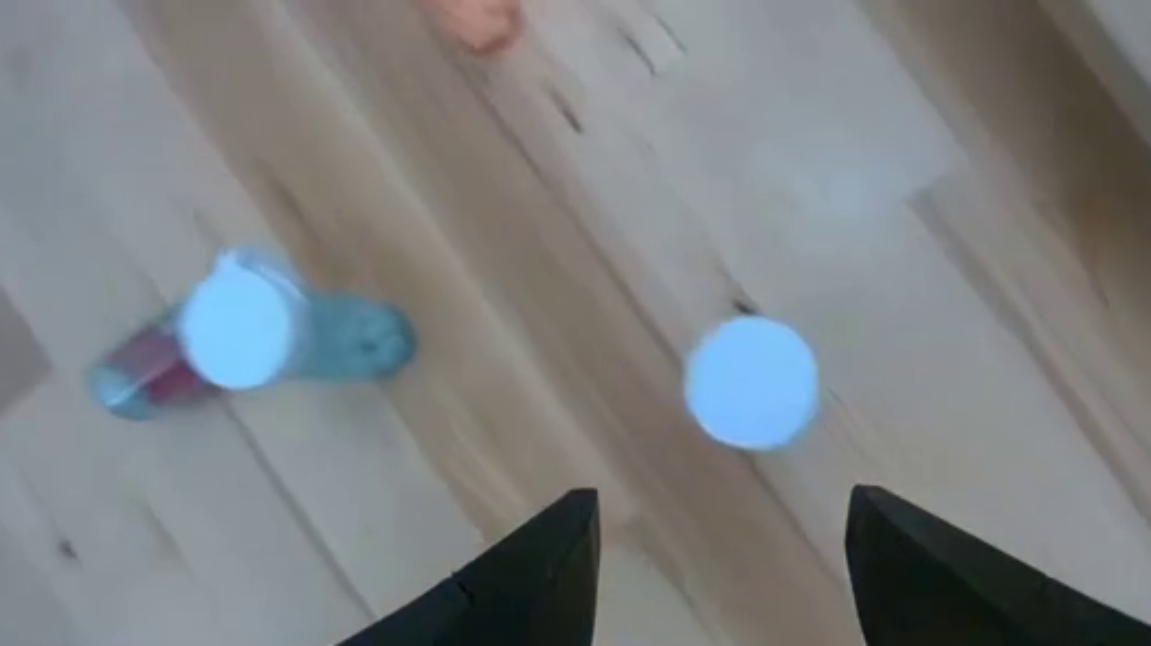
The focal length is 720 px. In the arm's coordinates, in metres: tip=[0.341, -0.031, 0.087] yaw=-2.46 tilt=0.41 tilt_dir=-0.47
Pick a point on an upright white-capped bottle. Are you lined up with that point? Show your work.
Upright white-capped bottle: at (750, 383)
Spot straight below the gripper: (754, 468)
Error right in the picture ≈ 0.002 m
Error up in the picture ≈ 0.022 m
Picture right, in the arm's axes = (cos(yaw), sin(yaw)) = (cos(-2.46), sin(-2.46)) = (-0.777, -0.630)
Picture up, in the arm's axes = (-sin(yaw), cos(yaw)) = (0.630, -0.777)
Move = error right × picture right + error up × picture up = 0.002 × (-0.777, -0.630) + 0.022 × (0.630, -0.777) = (0.012, -0.018) m
New position = tip + move = (0.341, -0.031) + (0.012, -0.018) = (0.353, -0.049) m
Distance to move = √(0.012² + (-0.018)²) = 0.022 m
Lined up (within 0.02 m)? 0.022 ≥ 0.02, so no
